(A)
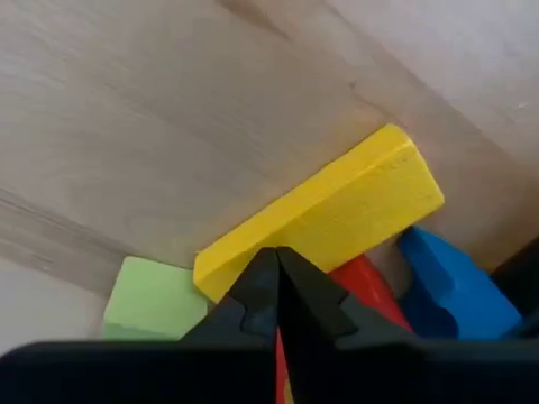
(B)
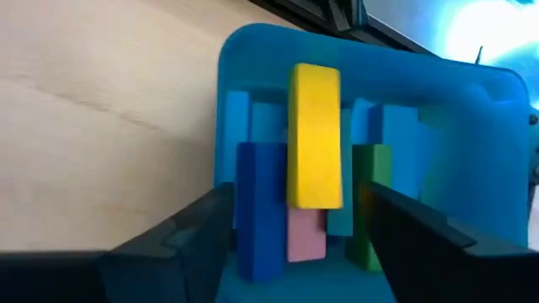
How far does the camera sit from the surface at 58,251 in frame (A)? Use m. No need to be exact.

0.12

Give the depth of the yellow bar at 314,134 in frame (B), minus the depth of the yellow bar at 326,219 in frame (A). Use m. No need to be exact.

0.03

